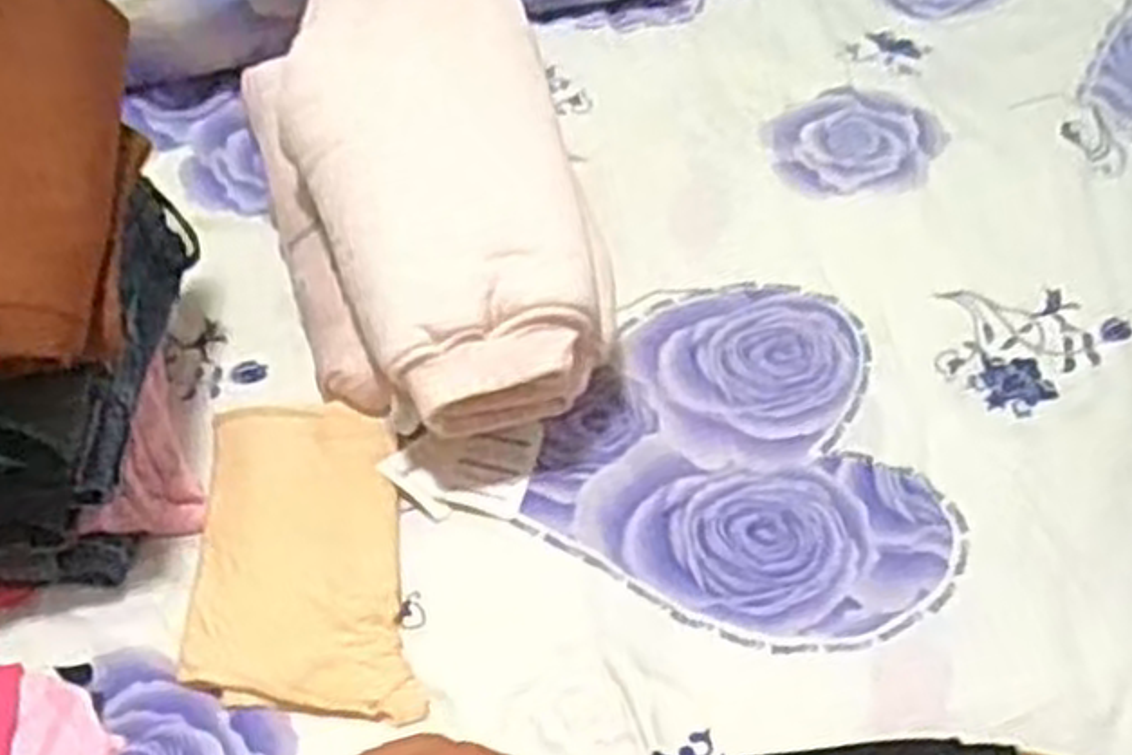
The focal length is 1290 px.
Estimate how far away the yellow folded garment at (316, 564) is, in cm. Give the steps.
Edge pixels: (304, 406), (304, 713)
True span ~ 16.2 cm
Span in the image = 713 - 406 = 307 px
Distance = focal length * true span / span in the image = 1290 * 16.2 / 307 = 68.1 cm
